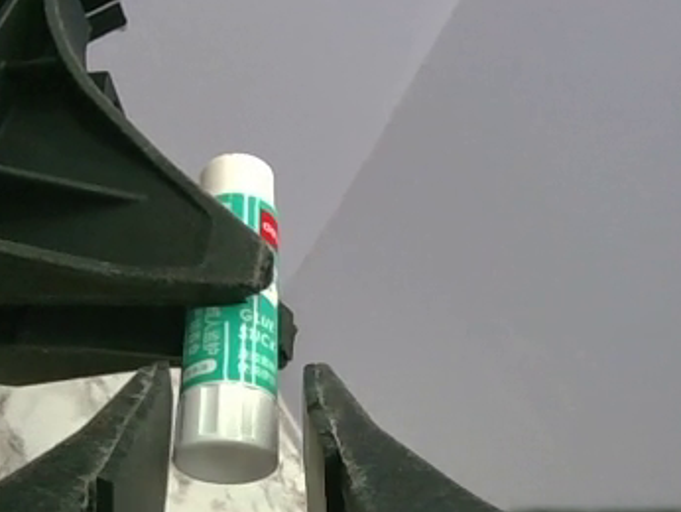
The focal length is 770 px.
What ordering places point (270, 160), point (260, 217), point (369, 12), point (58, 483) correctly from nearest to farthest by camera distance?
point (58, 483)
point (260, 217)
point (369, 12)
point (270, 160)

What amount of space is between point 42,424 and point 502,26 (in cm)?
59.9

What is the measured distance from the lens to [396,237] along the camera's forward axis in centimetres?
86.9

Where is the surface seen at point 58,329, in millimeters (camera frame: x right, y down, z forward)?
(-64, 17, 170)

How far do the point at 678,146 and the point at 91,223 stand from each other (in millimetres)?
599

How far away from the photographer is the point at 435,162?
836 mm

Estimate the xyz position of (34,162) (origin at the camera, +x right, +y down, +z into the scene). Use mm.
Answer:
(-71, -22, 174)

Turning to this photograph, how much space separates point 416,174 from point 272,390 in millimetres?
724

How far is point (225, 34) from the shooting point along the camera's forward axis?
70.2cm

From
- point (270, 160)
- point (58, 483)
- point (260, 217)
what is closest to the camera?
point (58, 483)

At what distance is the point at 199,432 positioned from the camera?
13.4cm

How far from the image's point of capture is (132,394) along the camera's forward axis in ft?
0.406

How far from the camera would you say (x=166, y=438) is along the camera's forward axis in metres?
0.134

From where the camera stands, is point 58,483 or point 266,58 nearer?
point 58,483

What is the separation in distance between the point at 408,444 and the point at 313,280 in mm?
241

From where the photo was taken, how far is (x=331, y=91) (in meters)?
0.812

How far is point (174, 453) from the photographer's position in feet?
0.444

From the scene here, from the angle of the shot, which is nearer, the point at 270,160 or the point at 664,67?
the point at 664,67

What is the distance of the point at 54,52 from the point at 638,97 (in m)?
0.591

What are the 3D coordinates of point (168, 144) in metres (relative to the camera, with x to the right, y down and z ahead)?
(-0.169, -0.109, 0.749)

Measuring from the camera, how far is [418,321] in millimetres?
834

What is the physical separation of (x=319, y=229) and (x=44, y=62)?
0.765 m

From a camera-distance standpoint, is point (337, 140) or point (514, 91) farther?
point (337, 140)
